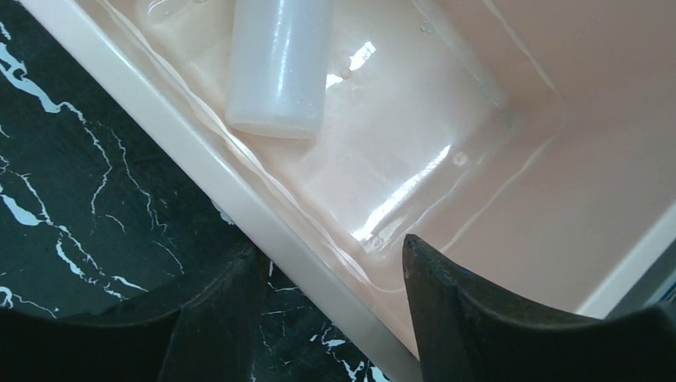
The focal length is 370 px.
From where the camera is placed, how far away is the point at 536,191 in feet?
0.709

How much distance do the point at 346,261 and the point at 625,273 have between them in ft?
0.521

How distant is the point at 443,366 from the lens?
89 mm

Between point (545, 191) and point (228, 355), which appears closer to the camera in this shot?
point (228, 355)

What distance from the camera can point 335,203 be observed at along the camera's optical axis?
0.262 m

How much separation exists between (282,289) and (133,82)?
0.605 feet

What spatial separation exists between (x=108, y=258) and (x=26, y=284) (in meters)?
0.050

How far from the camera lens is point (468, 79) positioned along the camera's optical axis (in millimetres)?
280

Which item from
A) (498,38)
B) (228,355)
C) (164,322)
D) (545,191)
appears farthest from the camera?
(498,38)

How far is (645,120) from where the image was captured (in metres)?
0.188

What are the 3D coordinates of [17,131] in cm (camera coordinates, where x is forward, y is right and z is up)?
(23.2, -20.2, 3.8)

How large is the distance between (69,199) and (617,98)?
0.343 metres

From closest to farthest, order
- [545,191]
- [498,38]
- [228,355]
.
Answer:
[228,355] < [545,191] < [498,38]

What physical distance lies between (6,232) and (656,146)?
0.367 m

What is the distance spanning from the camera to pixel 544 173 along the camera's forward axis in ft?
0.736

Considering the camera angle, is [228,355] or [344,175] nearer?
[228,355]

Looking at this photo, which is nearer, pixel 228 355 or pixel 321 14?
pixel 228 355

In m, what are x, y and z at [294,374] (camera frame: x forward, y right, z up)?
(0.263, -0.031, -0.132)

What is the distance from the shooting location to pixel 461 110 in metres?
0.279

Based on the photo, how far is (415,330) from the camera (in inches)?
4.74

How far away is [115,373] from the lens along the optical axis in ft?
0.171

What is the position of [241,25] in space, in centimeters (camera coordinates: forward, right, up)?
(21.1, -5.5, 9.4)

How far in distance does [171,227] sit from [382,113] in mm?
165
